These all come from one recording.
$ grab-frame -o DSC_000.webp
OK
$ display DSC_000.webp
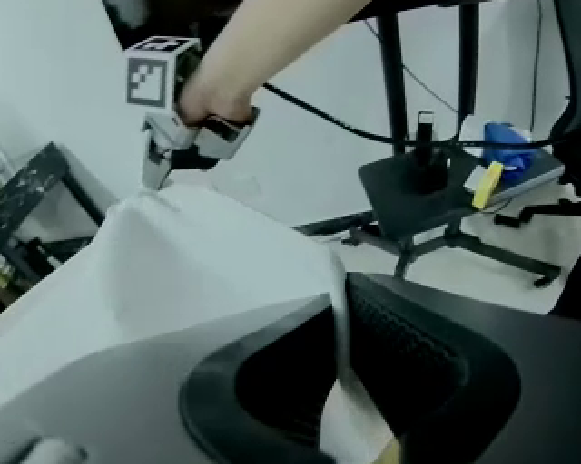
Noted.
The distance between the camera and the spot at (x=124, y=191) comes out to 47.7 inches.
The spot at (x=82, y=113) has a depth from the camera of 35.9 inches.
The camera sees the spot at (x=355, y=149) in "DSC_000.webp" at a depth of 38.8 inches.
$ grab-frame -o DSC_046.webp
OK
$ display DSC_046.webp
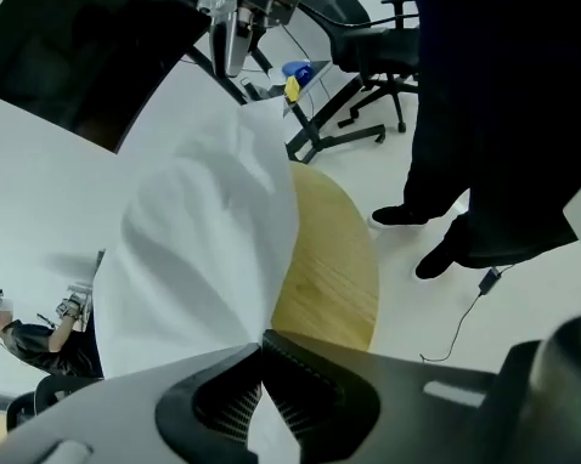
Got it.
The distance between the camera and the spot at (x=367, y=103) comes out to 43.7 inches.
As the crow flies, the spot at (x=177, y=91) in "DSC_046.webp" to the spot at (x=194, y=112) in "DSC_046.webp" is 5.9 inches.
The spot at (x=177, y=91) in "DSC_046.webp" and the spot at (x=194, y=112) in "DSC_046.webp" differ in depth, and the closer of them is the spot at (x=177, y=91) in "DSC_046.webp".
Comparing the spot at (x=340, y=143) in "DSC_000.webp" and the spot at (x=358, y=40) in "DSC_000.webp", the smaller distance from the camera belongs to the spot at (x=358, y=40) in "DSC_000.webp".
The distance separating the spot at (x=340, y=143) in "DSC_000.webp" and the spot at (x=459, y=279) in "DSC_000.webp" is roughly 28.2 inches.
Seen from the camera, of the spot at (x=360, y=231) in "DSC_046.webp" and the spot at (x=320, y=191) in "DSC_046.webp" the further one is the spot at (x=320, y=191) in "DSC_046.webp".
